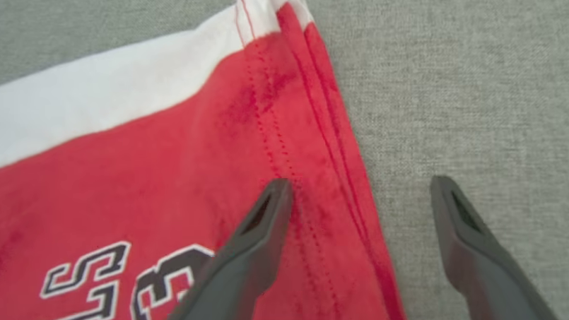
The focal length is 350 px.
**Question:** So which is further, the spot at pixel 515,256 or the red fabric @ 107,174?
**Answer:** Comparing the spot at pixel 515,256 with the red fabric @ 107,174, the object at greater depth is the red fabric @ 107,174.

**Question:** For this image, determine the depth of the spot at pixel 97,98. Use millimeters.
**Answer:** The camera is separated from the spot at pixel 97,98 by 145 millimeters.

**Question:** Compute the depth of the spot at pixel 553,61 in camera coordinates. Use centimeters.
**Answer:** From the viewpoint of this photo, the spot at pixel 553,61 is 10.6 centimeters away.

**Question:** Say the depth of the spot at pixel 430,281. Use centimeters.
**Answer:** The range from the camera to the spot at pixel 430,281 is 9.5 centimeters.

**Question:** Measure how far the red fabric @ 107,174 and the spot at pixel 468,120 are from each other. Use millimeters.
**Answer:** The distance separating the red fabric @ 107,174 and the spot at pixel 468,120 is roughly 124 millimeters.

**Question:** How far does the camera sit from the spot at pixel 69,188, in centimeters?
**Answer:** In this image, the depth of the spot at pixel 69,188 is roughly 13.2 centimeters.

